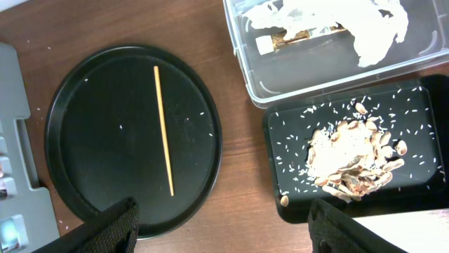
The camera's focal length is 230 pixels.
Guess how far the black tray @ <417, 193> is from the lens. Answer in a sentence.
Answer: The black tray @ <417, 193> has a depth from the camera of 35.1 cm.
Need to know: does aligning with the black tray @ <417, 193> require a leftward move of the jaws? Yes or no?
Answer: No.
